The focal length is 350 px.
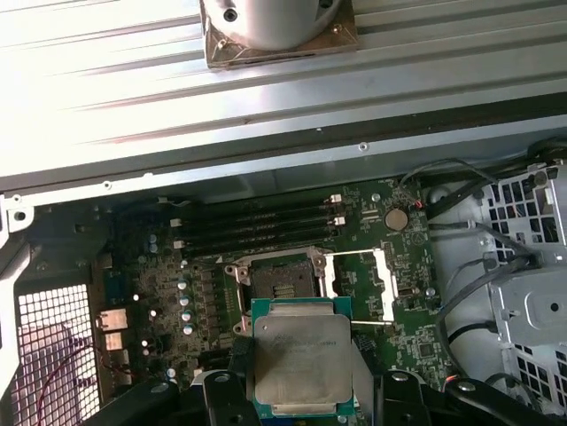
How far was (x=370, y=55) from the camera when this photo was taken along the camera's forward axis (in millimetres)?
368

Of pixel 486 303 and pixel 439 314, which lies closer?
pixel 439 314

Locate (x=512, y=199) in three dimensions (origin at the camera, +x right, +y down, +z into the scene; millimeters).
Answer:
(197, -15, 297)

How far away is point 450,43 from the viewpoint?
36.7cm

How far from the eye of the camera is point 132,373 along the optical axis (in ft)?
1.022

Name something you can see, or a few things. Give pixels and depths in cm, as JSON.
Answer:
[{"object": "cpu cover", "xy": [360, 282], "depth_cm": 32.6}]

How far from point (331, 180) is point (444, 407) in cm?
22.4

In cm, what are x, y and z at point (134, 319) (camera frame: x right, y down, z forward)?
(-13.3, 9.2, 31.7)

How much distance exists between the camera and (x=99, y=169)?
0.614 ft

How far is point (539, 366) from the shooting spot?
294 millimetres

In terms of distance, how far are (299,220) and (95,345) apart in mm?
206

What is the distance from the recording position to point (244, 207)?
0.333 meters

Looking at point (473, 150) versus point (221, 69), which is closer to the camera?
point (473, 150)

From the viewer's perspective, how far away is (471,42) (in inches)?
14.39

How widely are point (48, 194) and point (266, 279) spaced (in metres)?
0.191

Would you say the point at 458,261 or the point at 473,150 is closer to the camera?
the point at 473,150

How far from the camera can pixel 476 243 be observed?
341 mm

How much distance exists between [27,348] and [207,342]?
142mm
